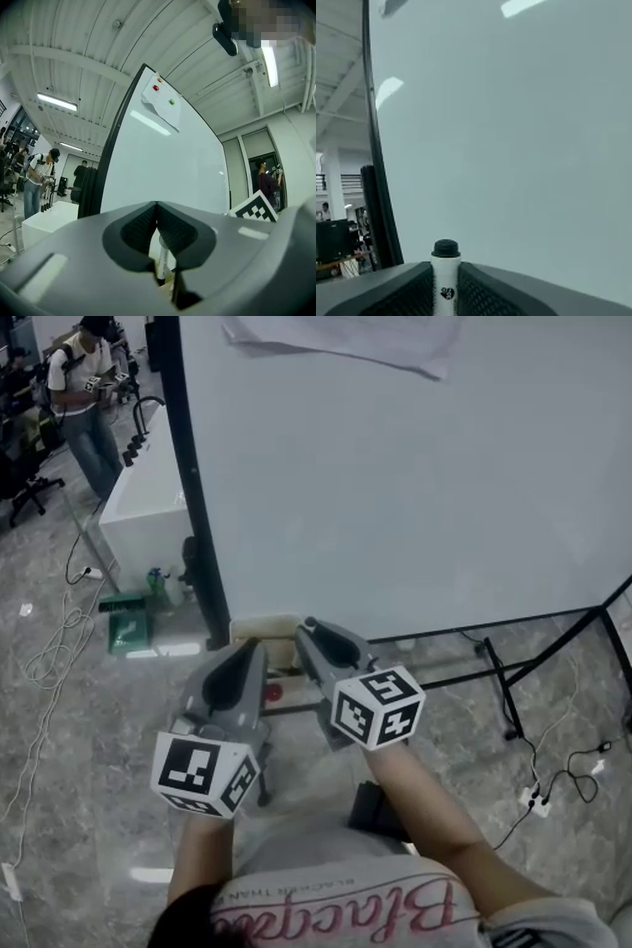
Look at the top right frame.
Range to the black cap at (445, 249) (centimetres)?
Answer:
The black cap at (445, 249) sits about 9.2 cm away.
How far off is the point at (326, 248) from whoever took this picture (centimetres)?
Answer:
About 169.7 cm from the camera.
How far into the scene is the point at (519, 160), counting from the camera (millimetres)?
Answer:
It's roughly 142 mm from the lens.
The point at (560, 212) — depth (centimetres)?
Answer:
Approximately 12.5 cm.
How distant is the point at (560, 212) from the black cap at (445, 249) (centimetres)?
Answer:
Just about 8.4 cm.
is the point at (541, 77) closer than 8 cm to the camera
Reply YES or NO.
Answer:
NO
